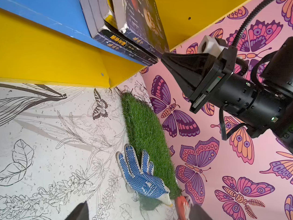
Am I supposed to move up or down in my camera frame to point at the old-man portrait at 150,22? up
Relative to the TCP, is the old-man portrait at 150,22 off to the right? Answer yes or no. yes
Is the fingertip distance to the blue dotted glove at 142,176 shorter than 700 mm? Answer yes or no. yes
What is the forward (approach-axis) distance from the jaw tips to the old-man portrait at 150,22, in mm? 292
